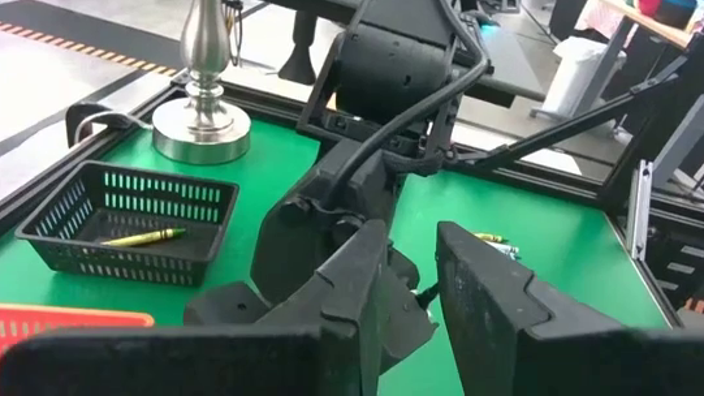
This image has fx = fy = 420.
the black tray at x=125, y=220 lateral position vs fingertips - Left by 272 mm.
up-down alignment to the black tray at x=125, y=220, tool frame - Down by 148 mm.
